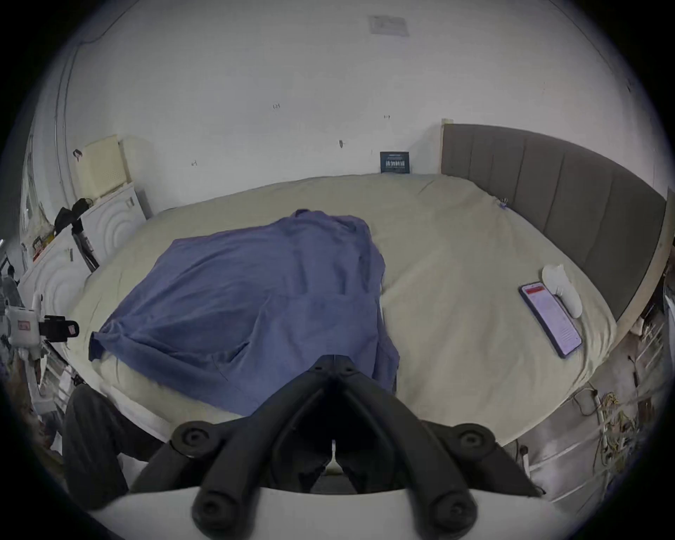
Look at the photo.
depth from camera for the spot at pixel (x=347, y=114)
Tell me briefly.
Depth: 867 mm.
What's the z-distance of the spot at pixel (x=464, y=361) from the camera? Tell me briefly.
Maybe 204 mm.
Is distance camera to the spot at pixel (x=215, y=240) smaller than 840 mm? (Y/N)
Y
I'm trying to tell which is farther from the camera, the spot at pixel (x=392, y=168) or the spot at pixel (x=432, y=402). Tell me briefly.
The spot at pixel (x=392, y=168) is farther.
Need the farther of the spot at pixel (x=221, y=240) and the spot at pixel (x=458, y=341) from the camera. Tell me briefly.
The spot at pixel (x=221, y=240), I'd say.
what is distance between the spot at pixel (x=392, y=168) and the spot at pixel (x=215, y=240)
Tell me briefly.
1008 mm
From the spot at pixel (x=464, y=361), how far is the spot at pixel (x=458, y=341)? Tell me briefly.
About 29 mm, straight-line.
